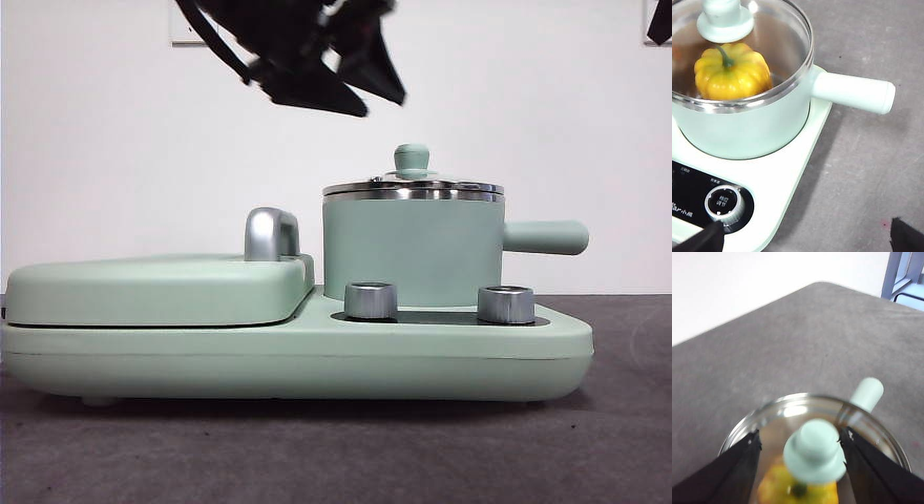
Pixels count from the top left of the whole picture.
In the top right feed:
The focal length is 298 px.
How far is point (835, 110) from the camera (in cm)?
42.5
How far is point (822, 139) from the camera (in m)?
0.400
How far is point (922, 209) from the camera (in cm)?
35.3
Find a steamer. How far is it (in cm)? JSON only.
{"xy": [749, 125], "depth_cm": 26.7}
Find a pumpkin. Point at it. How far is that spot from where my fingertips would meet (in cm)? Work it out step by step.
Where the fingertips would meet: pixel (809, 229), depth ≈ 12.3 cm
Pumpkin: pixel (732, 71), depth ≈ 31.1 cm
Ahead = object depth - fingertip depth = 31.1 - 12.3 = 18.8 cm
Right of the fingertips ≈ -7.8 cm
Down from the fingertips ≈ -11.9 cm
Distance = sqrt(ahead^2 + right^2 + down^2) = sqrt(18.8^2 + (-7.8)^2 + (-11.9)^2) = 23.6 cm
